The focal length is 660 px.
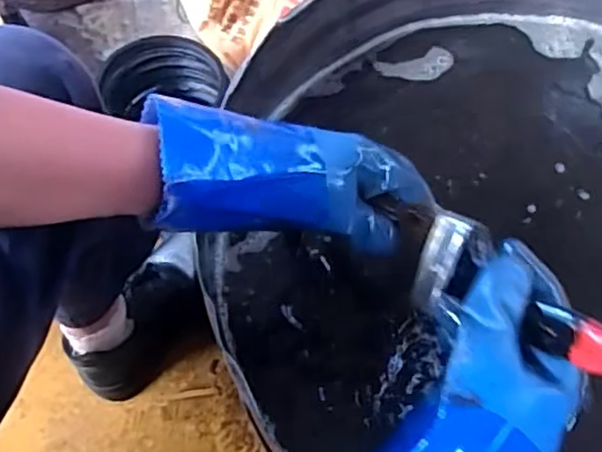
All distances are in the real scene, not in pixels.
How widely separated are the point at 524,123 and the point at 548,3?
128mm

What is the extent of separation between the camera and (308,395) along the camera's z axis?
0.517 meters

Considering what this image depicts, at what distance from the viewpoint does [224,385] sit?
2.627 ft

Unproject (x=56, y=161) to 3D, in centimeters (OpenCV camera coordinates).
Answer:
(-13.4, -3.4, 38.1)

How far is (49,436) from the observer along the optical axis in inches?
31.28

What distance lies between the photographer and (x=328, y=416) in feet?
1.664

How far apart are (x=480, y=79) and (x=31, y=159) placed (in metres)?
0.429

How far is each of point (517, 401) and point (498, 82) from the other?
0.391m

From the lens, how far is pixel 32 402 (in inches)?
31.88

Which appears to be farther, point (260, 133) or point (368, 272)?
point (368, 272)

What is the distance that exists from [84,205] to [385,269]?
9.89 inches

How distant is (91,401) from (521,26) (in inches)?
25.41

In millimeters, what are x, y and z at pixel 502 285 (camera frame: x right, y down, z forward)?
(113, 34, 362)

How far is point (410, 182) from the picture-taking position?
18.12 inches

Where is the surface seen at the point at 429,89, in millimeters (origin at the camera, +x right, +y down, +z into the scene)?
(123, -127, 636)

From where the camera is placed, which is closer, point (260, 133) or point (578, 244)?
point (260, 133)

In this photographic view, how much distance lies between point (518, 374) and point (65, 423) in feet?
2.082

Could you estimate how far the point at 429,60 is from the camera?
648mm

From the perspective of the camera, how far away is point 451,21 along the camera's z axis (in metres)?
0.664

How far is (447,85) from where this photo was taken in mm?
637
